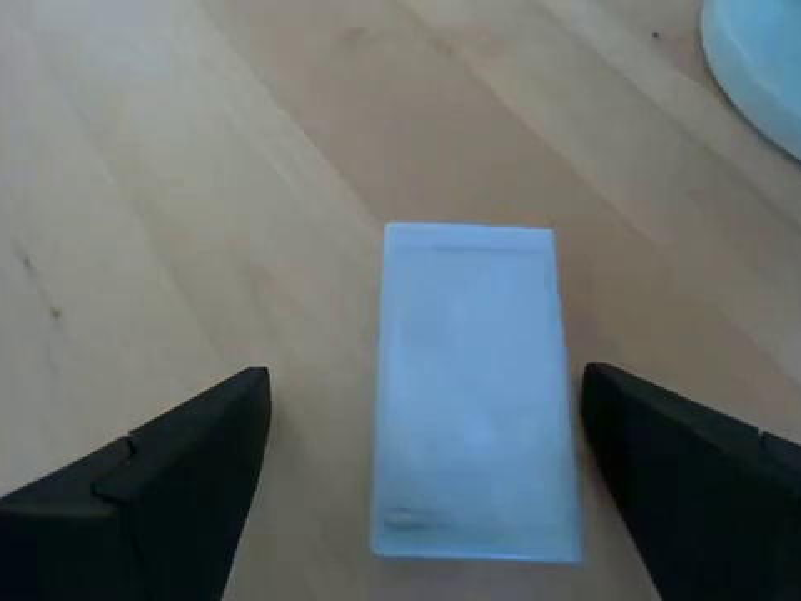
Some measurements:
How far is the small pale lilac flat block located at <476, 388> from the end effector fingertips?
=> 1.3 cm
